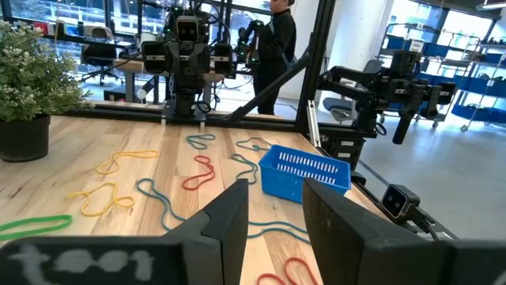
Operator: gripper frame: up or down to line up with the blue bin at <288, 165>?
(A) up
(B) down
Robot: B
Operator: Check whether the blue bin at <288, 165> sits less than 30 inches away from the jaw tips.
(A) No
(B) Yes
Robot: B
